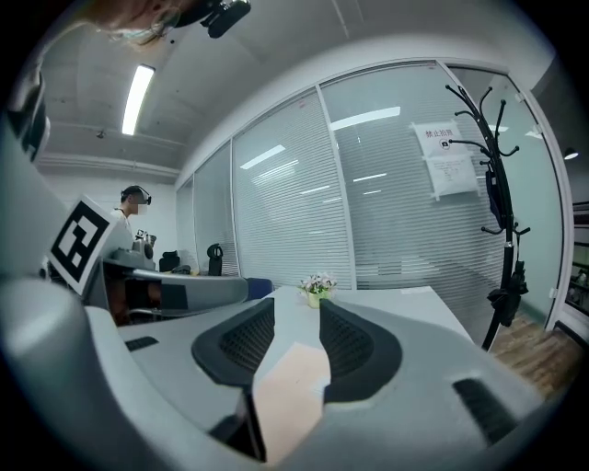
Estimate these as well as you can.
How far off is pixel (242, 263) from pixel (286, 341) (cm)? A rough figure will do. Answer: Approx. 101 cm.
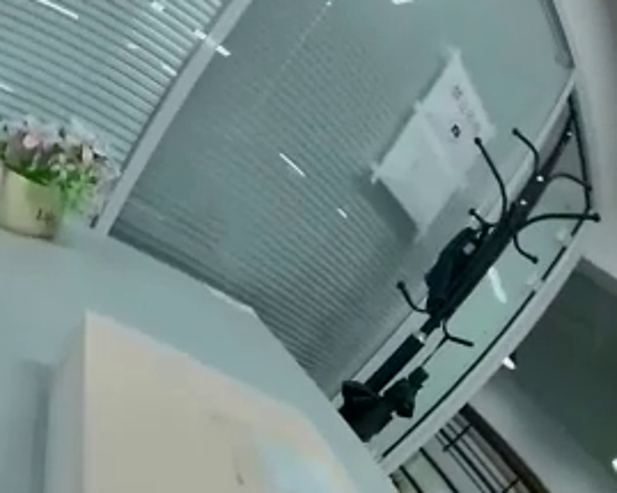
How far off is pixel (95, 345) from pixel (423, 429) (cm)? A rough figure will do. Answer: Approx. 208 cm.
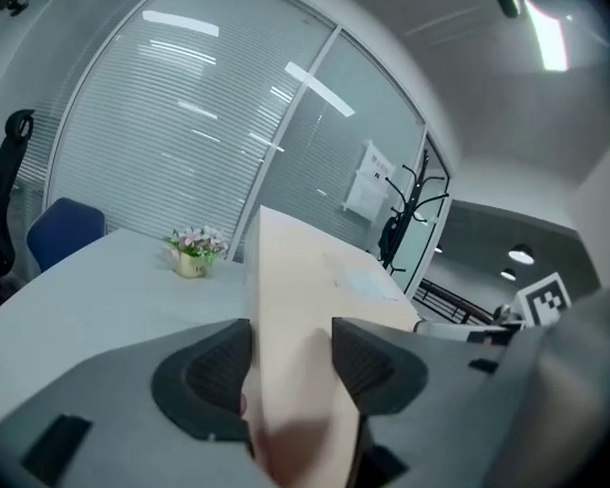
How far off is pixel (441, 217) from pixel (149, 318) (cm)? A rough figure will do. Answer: Approx. 245 cm.
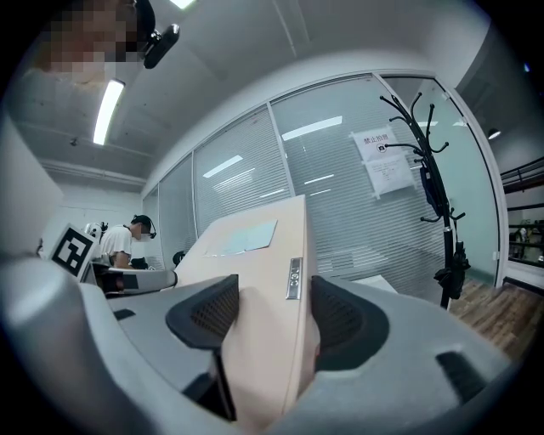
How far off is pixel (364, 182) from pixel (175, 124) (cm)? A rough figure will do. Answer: Approx. 310 cm.
